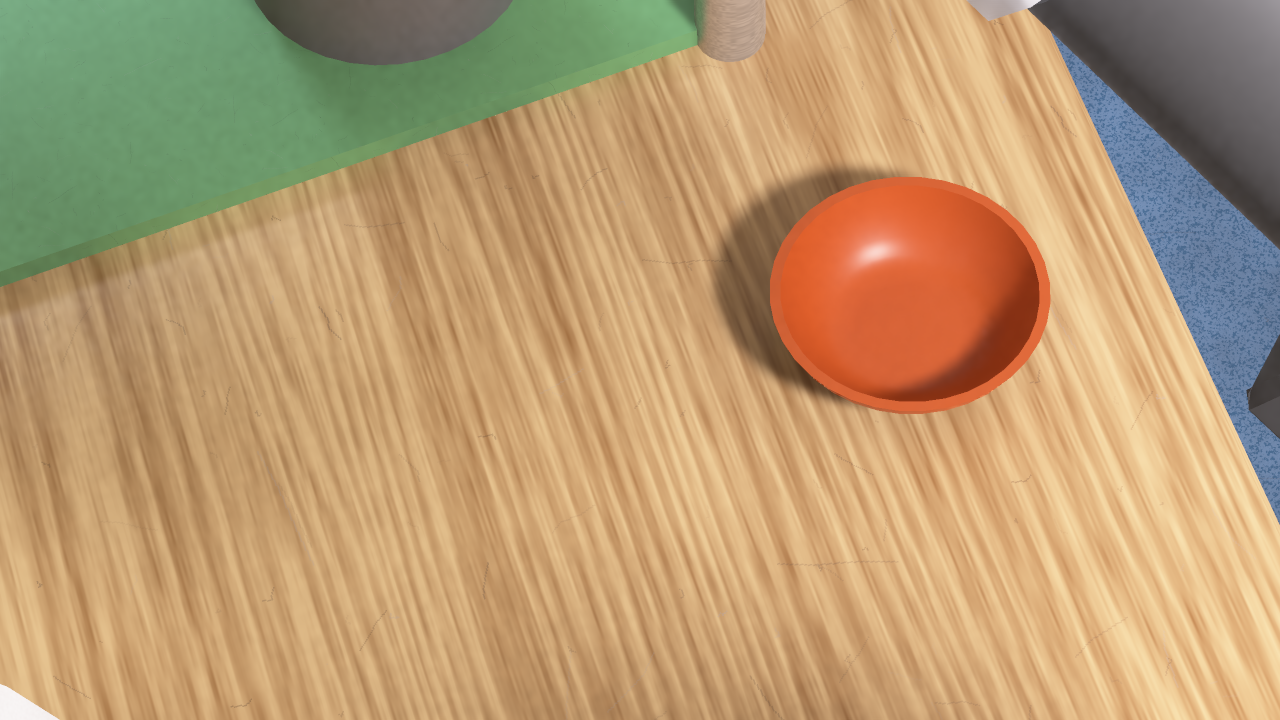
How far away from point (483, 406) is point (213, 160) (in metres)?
0.113

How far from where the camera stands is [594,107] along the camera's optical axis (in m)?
1.141

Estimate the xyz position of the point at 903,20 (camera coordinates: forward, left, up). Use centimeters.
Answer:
(115.5, -7.8, 10.1)

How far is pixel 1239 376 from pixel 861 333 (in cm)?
108.5

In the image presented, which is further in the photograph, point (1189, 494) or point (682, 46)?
point (682, 46)

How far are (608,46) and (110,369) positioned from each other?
17.5 cm

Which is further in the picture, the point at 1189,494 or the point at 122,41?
the point at 122,41

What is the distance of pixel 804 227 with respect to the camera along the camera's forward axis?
1.088m

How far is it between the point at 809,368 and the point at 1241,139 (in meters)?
0.479

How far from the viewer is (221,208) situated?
1.124 meters

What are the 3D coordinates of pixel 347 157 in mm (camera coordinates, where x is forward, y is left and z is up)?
(1129, 85, 59)

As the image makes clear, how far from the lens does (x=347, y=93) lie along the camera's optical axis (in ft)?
3.731

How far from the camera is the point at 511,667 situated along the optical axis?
3.421 ft

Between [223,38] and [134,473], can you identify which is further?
[223,38]

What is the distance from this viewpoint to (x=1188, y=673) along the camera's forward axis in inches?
40.79

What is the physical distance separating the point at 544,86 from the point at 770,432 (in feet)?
0.435

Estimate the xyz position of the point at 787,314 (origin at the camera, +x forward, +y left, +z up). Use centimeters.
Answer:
(107.7, -4.1, 1.3)

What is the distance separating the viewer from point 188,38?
3.772 feet

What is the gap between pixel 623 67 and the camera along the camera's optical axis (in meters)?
1.146

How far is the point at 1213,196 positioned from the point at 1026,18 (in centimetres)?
107.4

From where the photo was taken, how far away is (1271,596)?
3.437 feet
